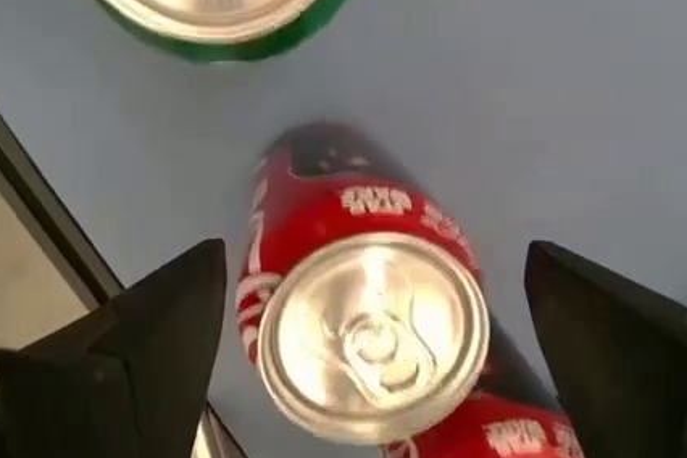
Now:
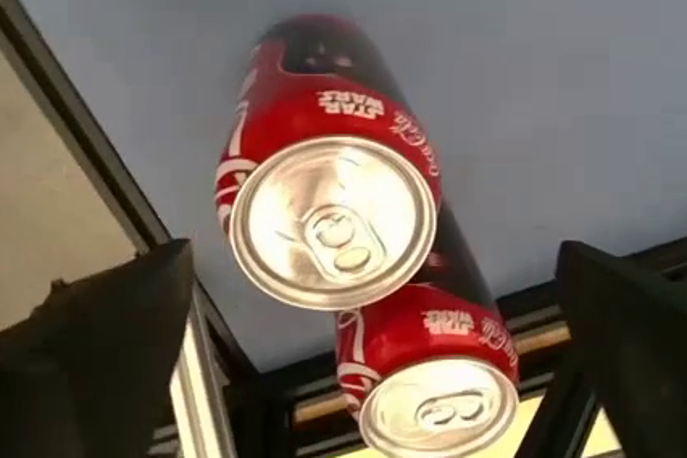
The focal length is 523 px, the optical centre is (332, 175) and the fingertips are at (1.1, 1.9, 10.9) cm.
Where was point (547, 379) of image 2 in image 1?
out of view
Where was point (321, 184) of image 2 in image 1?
[354, 292]
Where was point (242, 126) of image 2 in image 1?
[260, 238]
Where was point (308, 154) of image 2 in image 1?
[336, 259]
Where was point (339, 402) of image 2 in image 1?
out of view
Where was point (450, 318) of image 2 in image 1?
[517, 430]
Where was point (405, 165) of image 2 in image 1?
[444, 258]
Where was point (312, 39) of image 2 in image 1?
[321, 144]
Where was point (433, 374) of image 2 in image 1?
out of view
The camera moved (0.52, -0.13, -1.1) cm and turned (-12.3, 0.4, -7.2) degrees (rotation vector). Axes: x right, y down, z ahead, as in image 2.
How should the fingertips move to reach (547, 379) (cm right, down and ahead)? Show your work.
Same point in image 1: out of view, so can't triangulate
Estimated depth: about 29.9 cm
Right of the camera: about 12.4 cm
Down from the camera: about 11.8 cm
From the fingertips = (right, down, depth) - fingertips = (12.4, 11.8, 29.9) - (1.1, 1.9, 10.9) = (11.3, 9.9, 19.0) cm
Would the fingertips close on that exact spot? no
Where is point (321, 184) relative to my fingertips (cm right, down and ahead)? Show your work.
Same point in image 1: (354, 292)
Lens distortion: small
With the camera's turn undone = (354, 292) rotated by (12.3, -0.4, 7.2) degrees = (342, 180)
Disparity in x = 342 - 321 = 21 px
Pixels from centre = 342 - 332 = 10 px
Depth = (focal length * move right - pixels from centre * move ahead) / disparity = (523 * 0.52 - 10 * (-1.1)) / 21 = (271.96 - (-11)) / 21 = 282.96 / 21 = 13.5 cm
Right of the camera = (x - centre x) * depth / focal length = (321 - 332) * 13.5 / 523 = -0.3 cm
Down from the camera = (y - centre y) * depth / focal length = (184 - 175) * 13.5 / 523 = 0.2 cm
From the fingertips = (right, down, depth) - fingertips = (-0.3, 0.2, 13.5) - (1.1, 1.9, 10.9) = (-1.4, -1.7, 2.6) cm
Would the fingertips close on that exact spot? no
